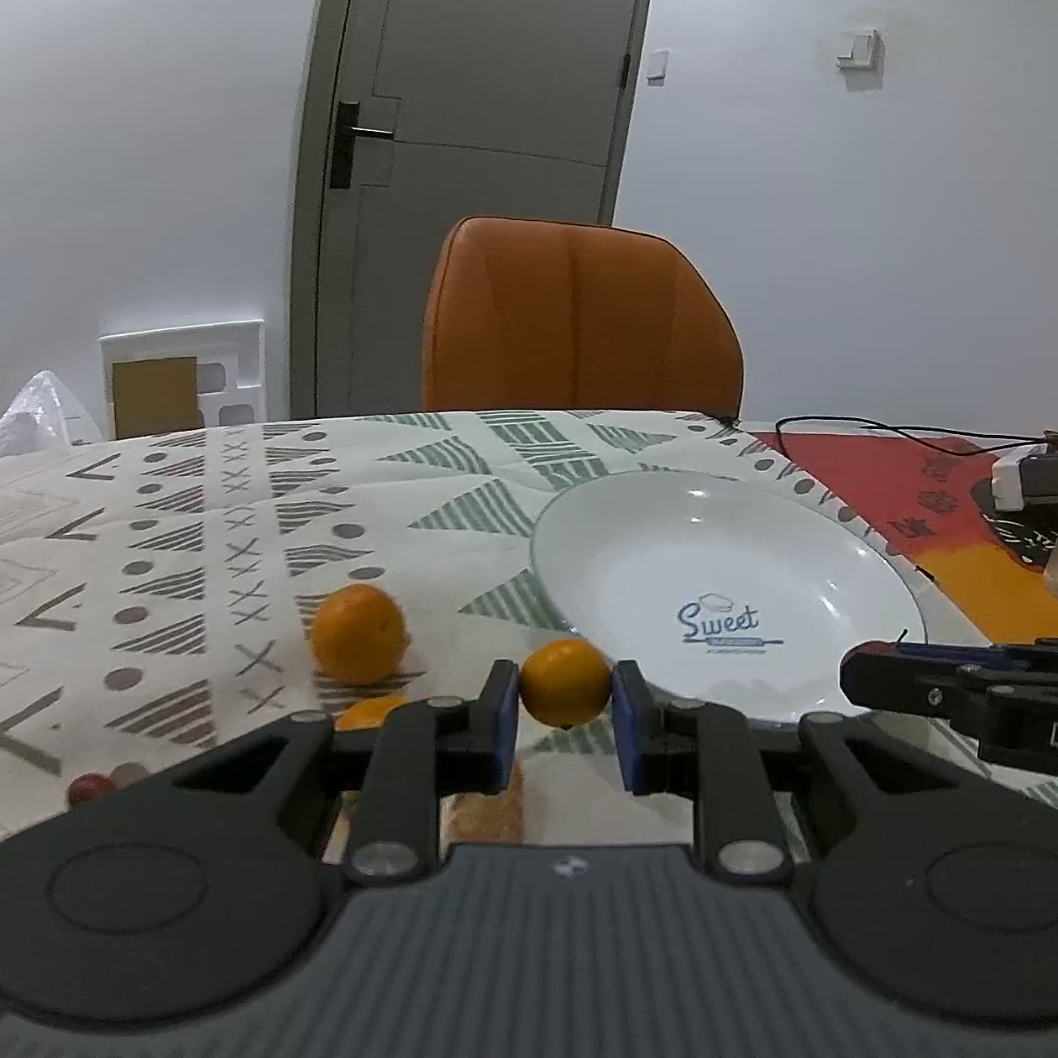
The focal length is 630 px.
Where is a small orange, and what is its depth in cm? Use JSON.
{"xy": [565, 681], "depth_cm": 14.2}
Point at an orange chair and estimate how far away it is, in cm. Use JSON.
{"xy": [574, 320], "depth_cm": 80.0}
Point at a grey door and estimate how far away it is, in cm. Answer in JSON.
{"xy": [474, 135], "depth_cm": 137.5}
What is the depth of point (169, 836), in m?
0.054
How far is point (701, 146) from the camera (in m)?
1.259
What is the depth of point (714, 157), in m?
1.231
